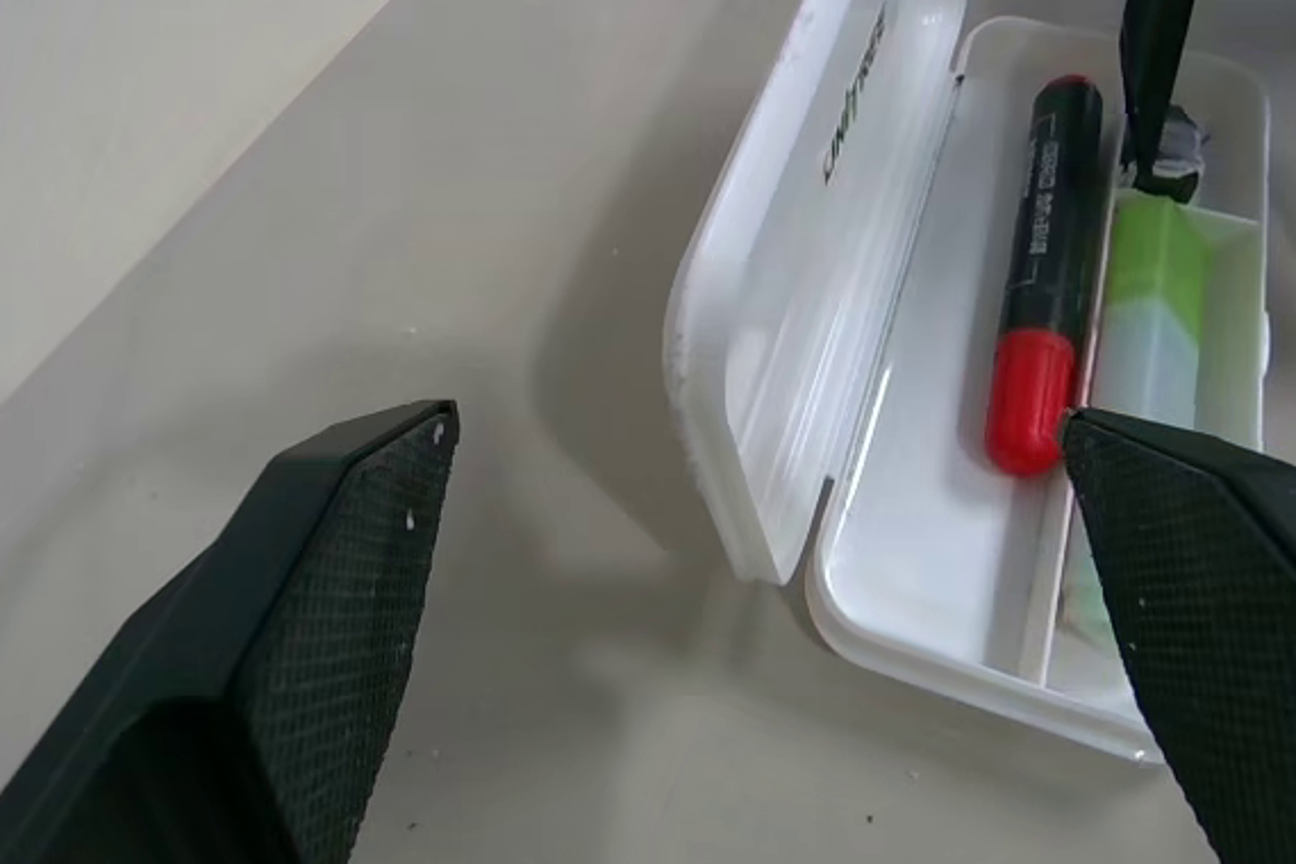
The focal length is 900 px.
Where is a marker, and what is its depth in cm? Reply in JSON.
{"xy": [1058, 221], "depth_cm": 22.1}
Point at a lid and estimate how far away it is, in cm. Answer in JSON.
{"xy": [831, 271], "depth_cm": 17.5}
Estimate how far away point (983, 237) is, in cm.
24.6
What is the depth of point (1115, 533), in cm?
9.0
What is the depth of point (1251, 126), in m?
0.24
